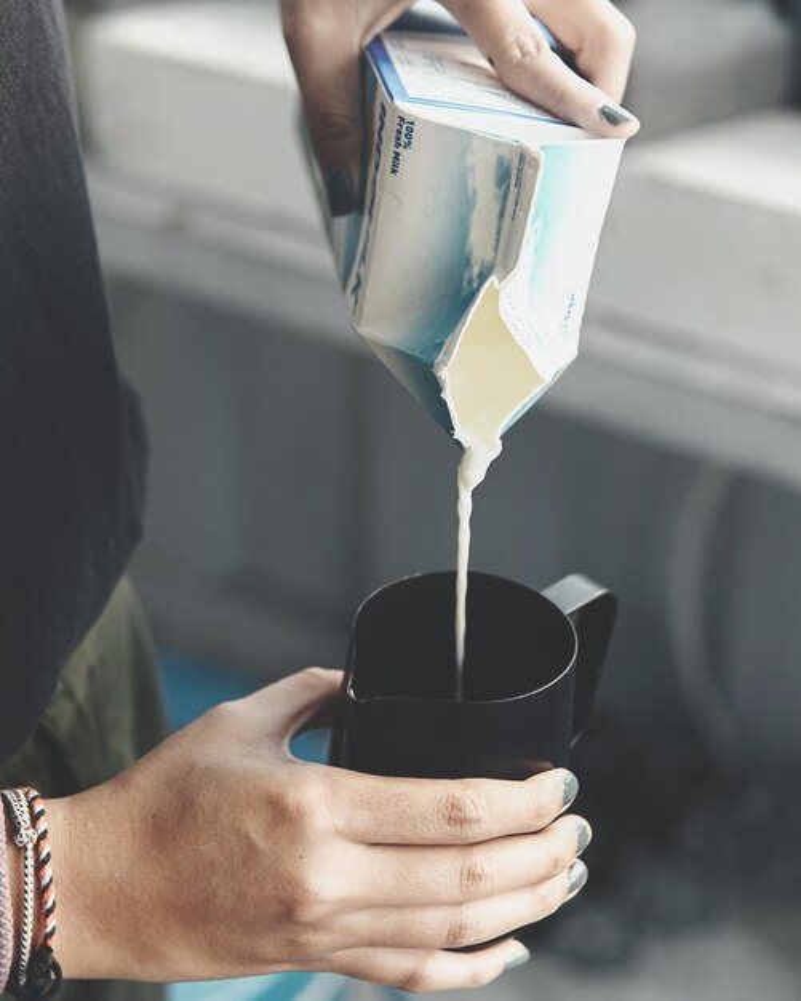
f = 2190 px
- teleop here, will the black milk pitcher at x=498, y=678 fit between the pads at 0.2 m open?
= Yes
